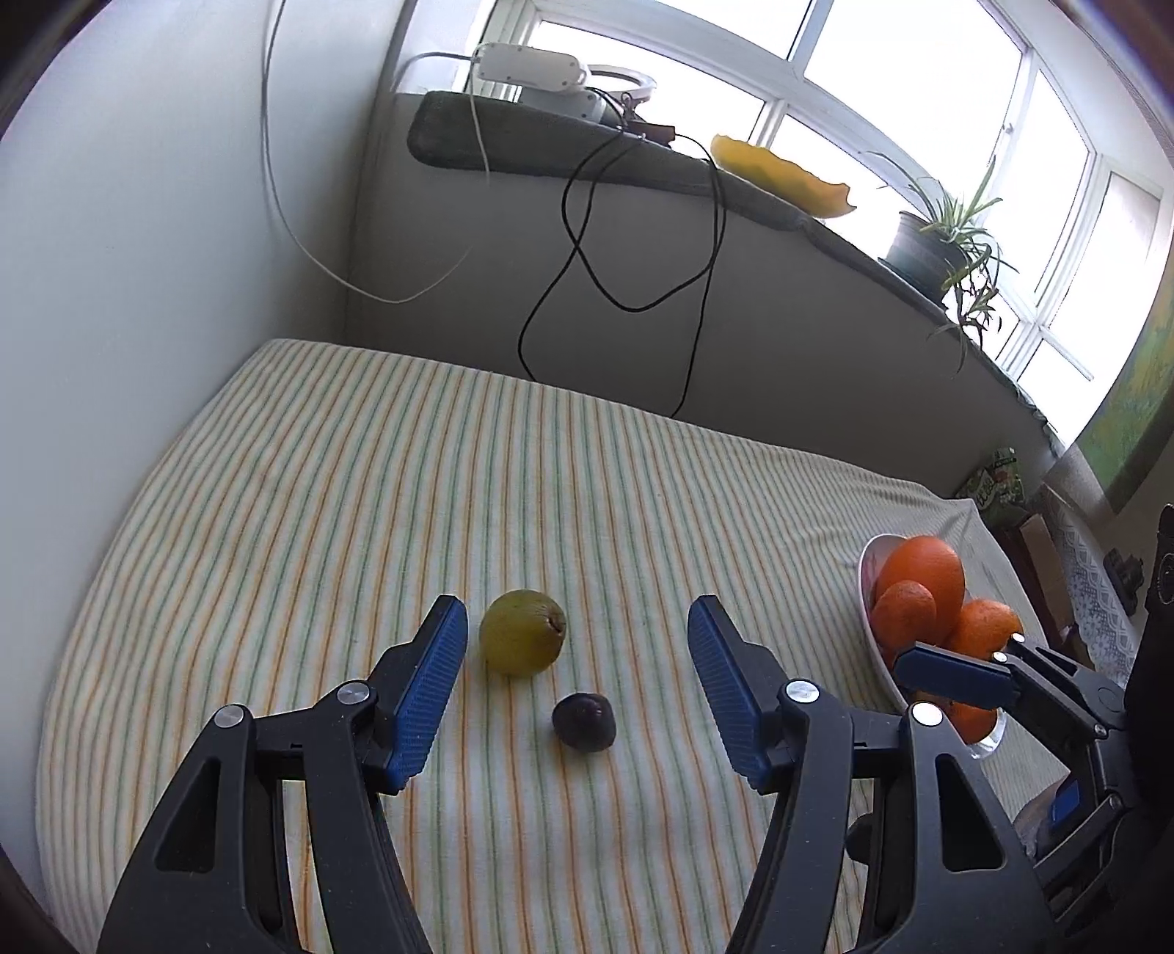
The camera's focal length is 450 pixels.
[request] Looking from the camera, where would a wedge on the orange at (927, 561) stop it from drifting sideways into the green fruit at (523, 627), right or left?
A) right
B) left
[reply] B
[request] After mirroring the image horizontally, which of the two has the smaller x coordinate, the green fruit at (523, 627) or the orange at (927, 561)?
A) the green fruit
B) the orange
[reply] B
